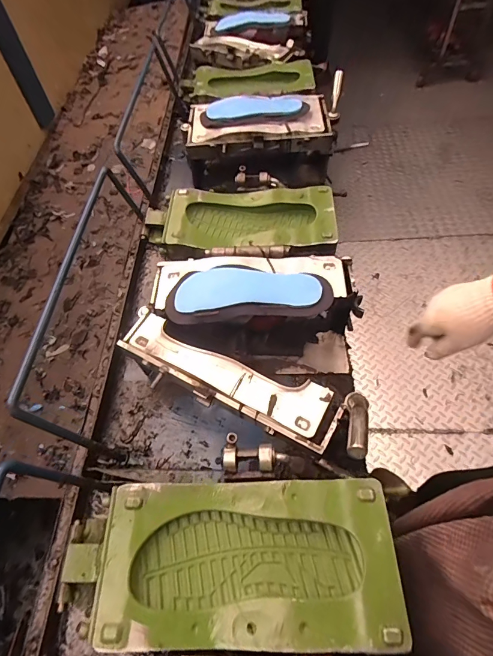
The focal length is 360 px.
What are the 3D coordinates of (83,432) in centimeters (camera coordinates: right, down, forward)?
(-31.6, 20.2, 70.1)

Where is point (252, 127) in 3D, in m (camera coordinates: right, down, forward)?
(0.015, -0.521, 0.935)

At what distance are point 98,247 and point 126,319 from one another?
0.409m

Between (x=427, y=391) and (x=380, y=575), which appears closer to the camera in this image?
(x=380, y=575)

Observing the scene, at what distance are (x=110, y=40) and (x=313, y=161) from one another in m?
1.522

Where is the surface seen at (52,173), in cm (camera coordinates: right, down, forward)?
(-72.1, -57.5, 132.9)

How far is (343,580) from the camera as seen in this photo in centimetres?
44.4

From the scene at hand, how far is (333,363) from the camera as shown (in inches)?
28.93

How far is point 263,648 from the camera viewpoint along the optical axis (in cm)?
39.4

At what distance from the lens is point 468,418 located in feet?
4.381

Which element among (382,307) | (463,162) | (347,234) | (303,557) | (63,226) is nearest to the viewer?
(303,557)

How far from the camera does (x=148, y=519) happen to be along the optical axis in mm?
462

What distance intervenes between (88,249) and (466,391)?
143.2 centimetres

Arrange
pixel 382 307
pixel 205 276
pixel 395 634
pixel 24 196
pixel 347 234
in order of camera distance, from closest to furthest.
pixel 395 634 < pixel 205 276 < pixel 24 196 < pixel 382 307 < pixel 347 234

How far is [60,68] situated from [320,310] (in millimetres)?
1701

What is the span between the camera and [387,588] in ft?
1.334

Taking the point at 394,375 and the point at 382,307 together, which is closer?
the point at 394,375

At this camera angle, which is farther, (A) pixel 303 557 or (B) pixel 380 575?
(A) pixel 303 557

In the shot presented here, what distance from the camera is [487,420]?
1.329 m

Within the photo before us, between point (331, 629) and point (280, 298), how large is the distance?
16.92 inches

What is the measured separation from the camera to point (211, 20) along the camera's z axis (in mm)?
1378

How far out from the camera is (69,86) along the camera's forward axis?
1.575 m

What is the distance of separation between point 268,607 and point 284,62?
137.6cm
